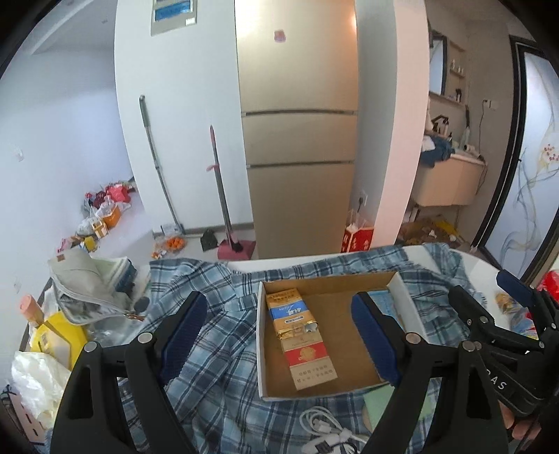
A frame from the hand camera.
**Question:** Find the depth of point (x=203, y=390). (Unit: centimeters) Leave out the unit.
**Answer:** 20.8

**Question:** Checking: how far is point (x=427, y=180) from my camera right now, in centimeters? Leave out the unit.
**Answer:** 112.3

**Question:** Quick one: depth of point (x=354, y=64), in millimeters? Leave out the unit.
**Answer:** 670

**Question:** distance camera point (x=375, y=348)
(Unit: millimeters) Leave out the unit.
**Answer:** 70

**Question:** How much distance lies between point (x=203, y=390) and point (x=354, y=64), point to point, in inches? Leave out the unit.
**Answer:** 44.6

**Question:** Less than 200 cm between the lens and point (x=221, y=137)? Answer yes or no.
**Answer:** yes

